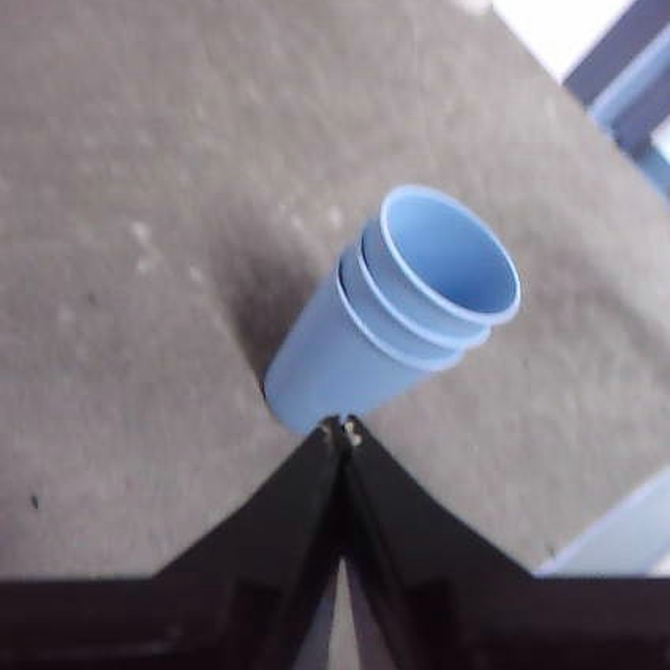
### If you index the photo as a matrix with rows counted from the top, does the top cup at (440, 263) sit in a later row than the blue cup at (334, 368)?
no

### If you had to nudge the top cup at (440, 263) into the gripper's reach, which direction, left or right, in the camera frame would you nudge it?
left

